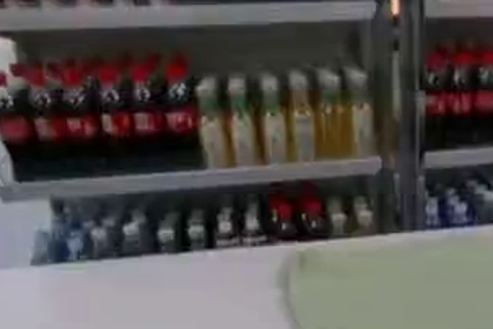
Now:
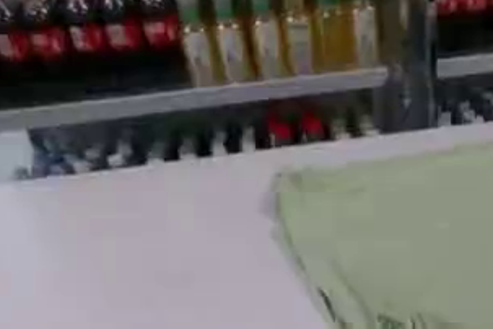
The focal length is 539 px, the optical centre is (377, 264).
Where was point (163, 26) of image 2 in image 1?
[184, 116]
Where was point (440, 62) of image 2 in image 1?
[427, 155]
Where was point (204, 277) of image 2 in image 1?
out of view
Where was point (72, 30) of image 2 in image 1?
[103, 116]
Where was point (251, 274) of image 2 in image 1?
out of view
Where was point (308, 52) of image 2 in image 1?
[311, 143]
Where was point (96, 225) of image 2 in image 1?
[129, 306]
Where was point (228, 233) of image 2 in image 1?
[236, 319]
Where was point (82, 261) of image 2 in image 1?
out of view
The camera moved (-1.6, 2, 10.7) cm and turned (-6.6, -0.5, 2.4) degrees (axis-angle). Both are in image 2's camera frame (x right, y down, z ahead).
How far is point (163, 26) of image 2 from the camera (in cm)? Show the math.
In image 1: (184, 116)
Lens distortion: small
With the camera's turn undone = (184, 116) rotated by (6.6, 0.5, -2.4) degrees = (174, 56)
Disparity in y = 56 - 26 = 30 px
Pixels from centre = 56 - 264 = -208 px
Depth = (focal length · move down - pixels from centre · move ahead) / disparity = (539 · 2 - (-208) · 10.7) / 30 = (1078 - (-2225.6)) / 30 = 3303.6 / 30 = 110.1 cm
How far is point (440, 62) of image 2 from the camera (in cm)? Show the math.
In image 1: (427, 155)
Lens distortion: small
With the camera's turn undone = (427, 155) rotated by (6.6, 0.5, -2.4) degrees = (427, 86)
Disparity in y = 86 - 62 = 24 px
Pixels from centre = 86 - 264 = -178 px
Depth = (focal length · move down - pixels from centre · move ahead) / disparity = (539 · 2 - (-178) · 10.7) / 24 = (1078 - (-1904.6)) / 24 = 2982.6 / 24 = 124.3 cm
